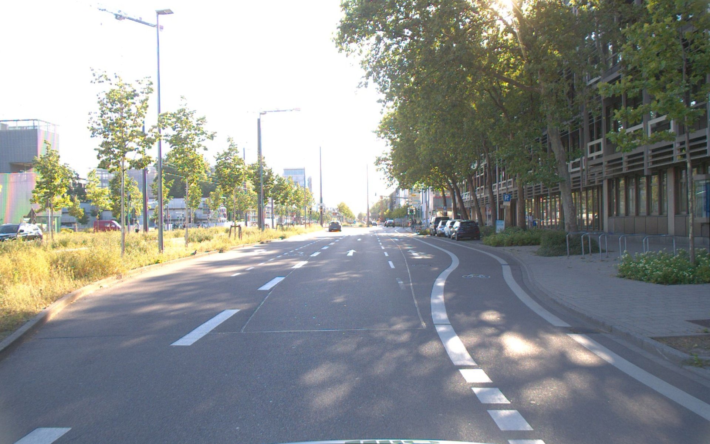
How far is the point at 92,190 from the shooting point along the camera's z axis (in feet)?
245

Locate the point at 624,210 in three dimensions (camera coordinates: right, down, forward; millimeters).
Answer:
(14610, -416, 33072)

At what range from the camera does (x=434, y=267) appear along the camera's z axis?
64.9 feet

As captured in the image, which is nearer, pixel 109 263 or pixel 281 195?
pixel 109 263

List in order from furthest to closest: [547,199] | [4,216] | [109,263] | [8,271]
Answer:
[4,216] > [547,199] > [109,263] > [8,271]

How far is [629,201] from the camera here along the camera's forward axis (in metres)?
32.7

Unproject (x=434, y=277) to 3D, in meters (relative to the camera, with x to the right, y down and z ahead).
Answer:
(2.03, 1.55, 16.38)

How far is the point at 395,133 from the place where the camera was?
67.6 metres

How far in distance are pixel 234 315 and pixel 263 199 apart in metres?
37.2

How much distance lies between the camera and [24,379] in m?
5.96

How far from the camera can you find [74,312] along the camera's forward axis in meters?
10.3

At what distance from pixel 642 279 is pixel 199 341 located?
10822 mm

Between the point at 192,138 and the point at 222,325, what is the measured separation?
18.6m

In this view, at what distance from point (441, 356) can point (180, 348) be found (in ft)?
10.5

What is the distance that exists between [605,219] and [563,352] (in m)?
30.8

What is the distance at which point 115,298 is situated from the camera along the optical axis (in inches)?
481

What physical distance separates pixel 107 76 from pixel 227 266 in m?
6.82

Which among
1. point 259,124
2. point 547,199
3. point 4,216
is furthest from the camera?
point 4,216

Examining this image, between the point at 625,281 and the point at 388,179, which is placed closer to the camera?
the point at 625,281

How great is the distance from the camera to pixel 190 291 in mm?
13383

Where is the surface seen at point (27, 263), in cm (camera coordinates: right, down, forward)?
(-705, 92, 1264)

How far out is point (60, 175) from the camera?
3669cm

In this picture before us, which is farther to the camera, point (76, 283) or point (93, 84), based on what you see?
point (93, 84)
